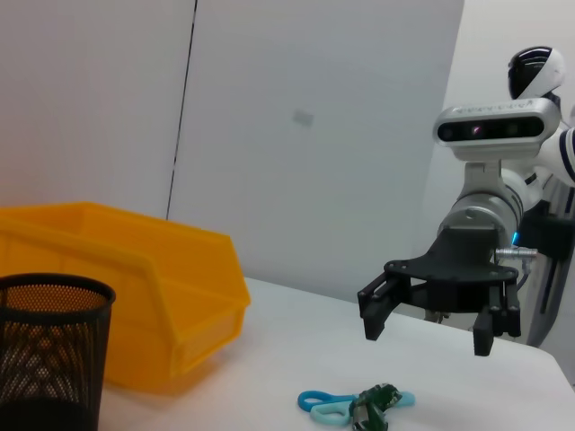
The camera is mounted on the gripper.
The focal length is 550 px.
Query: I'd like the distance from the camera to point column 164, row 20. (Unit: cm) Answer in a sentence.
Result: The z-distance from the camera to point column 164, row 20 is 77.8 cm.
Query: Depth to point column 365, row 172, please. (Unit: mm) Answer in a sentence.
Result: The range from the camera to point column 365, row 172 is 829 mm.
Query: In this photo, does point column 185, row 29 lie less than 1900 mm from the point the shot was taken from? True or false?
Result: true
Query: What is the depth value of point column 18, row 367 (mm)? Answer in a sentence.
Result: Relative to the camera, point column 18, row 367 sits at a depth of 332 mm.
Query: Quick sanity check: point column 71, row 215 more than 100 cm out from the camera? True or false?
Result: false
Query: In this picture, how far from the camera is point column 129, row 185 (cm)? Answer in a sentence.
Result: The z-distance from the camera to point column 129, row 185 is 76.8 cm.
